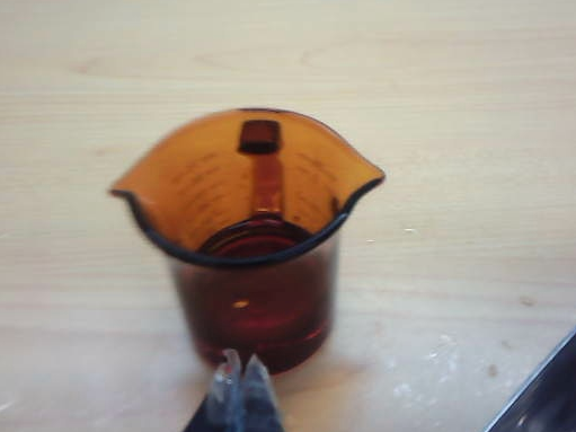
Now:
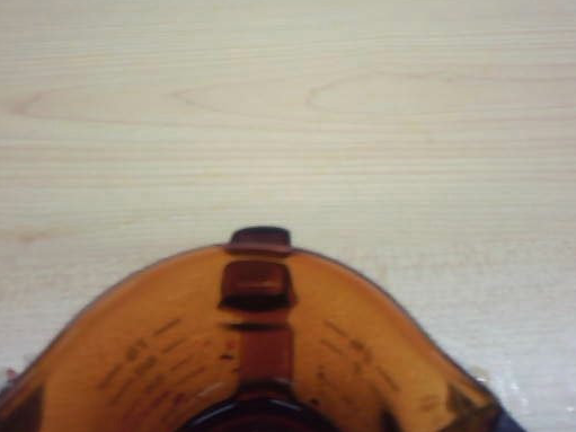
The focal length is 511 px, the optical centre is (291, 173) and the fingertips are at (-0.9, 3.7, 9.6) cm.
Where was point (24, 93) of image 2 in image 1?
[84, 58]
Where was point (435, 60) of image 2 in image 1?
[406, 29]
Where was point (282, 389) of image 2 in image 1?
[277, 216]
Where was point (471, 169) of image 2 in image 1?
[423, 104]
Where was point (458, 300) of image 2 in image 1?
[401, 184]
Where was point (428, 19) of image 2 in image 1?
out of view
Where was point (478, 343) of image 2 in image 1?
[411, 207]
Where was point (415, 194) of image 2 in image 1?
[379, 121]
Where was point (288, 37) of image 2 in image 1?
[288, 14]
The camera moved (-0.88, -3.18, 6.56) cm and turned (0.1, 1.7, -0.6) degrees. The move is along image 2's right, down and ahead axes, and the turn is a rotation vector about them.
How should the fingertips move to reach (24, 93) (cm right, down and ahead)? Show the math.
In image 1: (84, 58)
Lens distortion: small
Corrected for the turn = (84, 58) rotated by (-0.1, -1.7, 0.6) degrees = (67, 55)
Disparity in x = 67 − 24 = 43 px
Pixels from centre = 67 − 291 = -224 px
Depth = (focal length × move right − pixels from centre × move ahead) / disparity = (511 × (-0.88) − (-224) × 6.56) / 43 = (-449.68 − (-1469.44)) / 43 = 1019.76 / 43 = 23.7 cm
Right of the camera = (x − centre x) × depth / focal length = (24 − 291) × 23.7 / 511 = -12.4 cm
Down from the camera = (y − centre y) × depth / focal length = (93 − 173) × 23.7 / 511 = -3.7 cm
From the fingertips = (right, down, depth) − fingertips = (-12.4, -3.7, 23.7) − (-0.9, 3.7, 9.6) = (-11.5, -7.4, 14.1) cm
Between the fingers? no
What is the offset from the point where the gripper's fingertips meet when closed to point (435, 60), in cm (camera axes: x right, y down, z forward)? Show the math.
In image 1: (406, 29)
Lens distortion: small
Corrected for the turn = (406, 29) rotated by (-0.1, -1.7, 0.6) degrees = (392, 32)
Disparity in x = 392 − 435 = -43 px
Pixels from centre = 392 − 291 = 101 px
Depth = (focal length × move right − pixels from centre × move ahead) / disparity = (511 × (-0.88) − 101 × 6.56) / (-43) = (-449.68 − 662.56) / (-43) = -1112.24 / (-43) = 25.9 cm
Right of the camera = (x − centre x) × depth / focal length = (435 − 291) × 25.9 / 511 = 7.3 cm
Down from the camera = (y − centre y) × depth / focal length = (60 − 173) × 25.9 / 511 = -5.7 cm
From the fingertips = (right, down, depth) − fingertips = (7.3, -5.7, 25.9) − (-0.9, 3.7, 9.6) = (8.2, -9.4, 16.3) cm
Between the fingers? no
